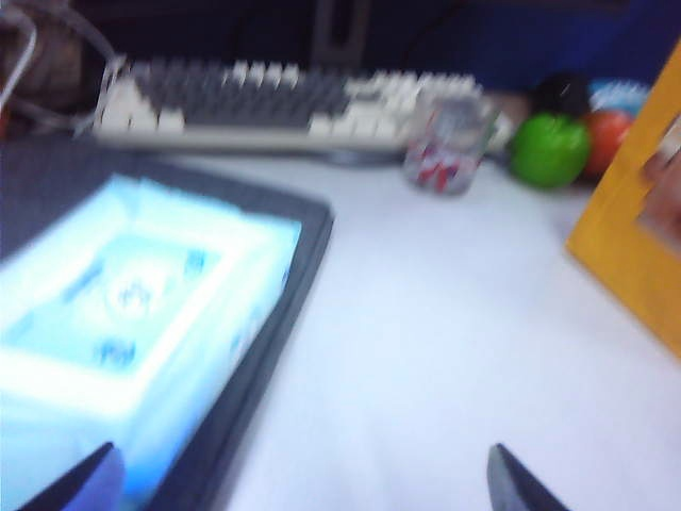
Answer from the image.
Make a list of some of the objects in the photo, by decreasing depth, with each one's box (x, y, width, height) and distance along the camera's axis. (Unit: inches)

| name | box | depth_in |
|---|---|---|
| blue and white package | [589, 79, 61, 38] | 25.5 |
| black round object | [531, 72, 60, 45] | 24.1 |
| red ball | [583, 110, 50, 68] | 20.9 |
| green ball | [511, 113, 80, 75] | 19.9 |
| computer keyboard | [93, 60, 389, 92] | 18.4 |
| clear glass jar | [404, 94, 95, 100] | 18.1 |
| yellow box | [567, 40, 114, 317] | 14.7 |
| black tray | [0, 137, 333, 374] | 13.9 |
| blue and white package | [0, 177, 300, 334] | 8.0 |

